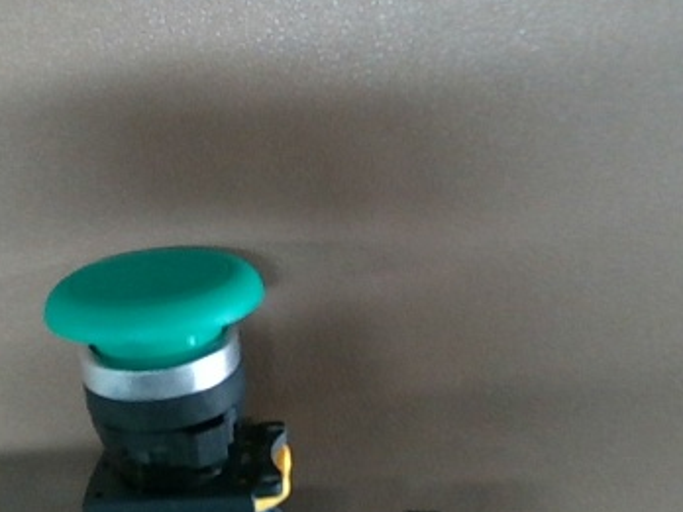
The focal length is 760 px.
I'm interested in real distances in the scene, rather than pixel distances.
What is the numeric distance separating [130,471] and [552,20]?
0.371 feet

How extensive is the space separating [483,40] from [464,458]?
8.4 cm

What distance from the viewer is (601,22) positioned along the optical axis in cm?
14.4

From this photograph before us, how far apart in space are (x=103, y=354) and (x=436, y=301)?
0.216 ft

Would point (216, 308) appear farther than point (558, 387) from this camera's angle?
No

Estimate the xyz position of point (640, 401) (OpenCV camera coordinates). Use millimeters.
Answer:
(60, 29, 161)

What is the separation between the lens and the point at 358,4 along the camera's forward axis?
141 mm

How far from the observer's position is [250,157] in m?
0.15

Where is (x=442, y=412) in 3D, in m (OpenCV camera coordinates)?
(0.020, 0.033, 0.161)

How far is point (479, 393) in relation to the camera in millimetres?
160

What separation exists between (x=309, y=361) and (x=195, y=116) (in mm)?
55

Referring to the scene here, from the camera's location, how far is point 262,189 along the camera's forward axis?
149 millimetres

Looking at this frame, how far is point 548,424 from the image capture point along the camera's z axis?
0.531 ft

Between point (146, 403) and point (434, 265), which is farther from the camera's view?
point (434, 265)

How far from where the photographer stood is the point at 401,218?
5.94 inches

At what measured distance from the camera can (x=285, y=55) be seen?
5.63 inches

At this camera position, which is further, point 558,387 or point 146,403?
point 558,387

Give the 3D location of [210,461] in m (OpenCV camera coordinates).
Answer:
(-0.024, 0.037, 0.134)

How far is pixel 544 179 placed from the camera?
15.0 cm

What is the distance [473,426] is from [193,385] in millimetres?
63

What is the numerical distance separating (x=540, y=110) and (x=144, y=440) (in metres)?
0.10
